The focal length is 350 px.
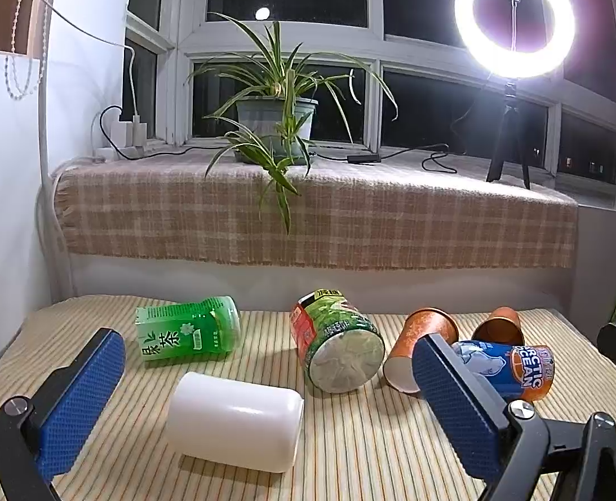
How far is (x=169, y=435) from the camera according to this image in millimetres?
220

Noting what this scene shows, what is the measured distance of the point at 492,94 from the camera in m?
1.193

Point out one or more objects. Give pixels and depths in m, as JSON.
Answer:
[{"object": "white cup", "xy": [236, 421], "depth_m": 0.223}]

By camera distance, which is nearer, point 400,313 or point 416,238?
point 416,238

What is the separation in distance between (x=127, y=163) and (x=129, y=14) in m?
0.455

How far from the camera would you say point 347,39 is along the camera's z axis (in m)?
1.061

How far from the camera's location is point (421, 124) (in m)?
1.231

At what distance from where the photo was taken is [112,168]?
1.528 ft

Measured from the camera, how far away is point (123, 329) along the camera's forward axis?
0.408 metres

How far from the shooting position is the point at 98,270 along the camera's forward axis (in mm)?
491

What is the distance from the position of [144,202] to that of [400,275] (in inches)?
15.86

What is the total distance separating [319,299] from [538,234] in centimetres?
43.7

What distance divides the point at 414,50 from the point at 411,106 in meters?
0.219

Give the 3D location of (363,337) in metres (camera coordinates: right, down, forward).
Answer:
(0.054, 0.083, 0.327)

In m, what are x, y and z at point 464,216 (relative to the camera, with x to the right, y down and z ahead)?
(0.247, -0.051, 0.504)

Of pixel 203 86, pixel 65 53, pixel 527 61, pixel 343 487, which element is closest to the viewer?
pixel 343 487

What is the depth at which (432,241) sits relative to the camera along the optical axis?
0.514 m

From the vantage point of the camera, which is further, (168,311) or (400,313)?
(400,313)
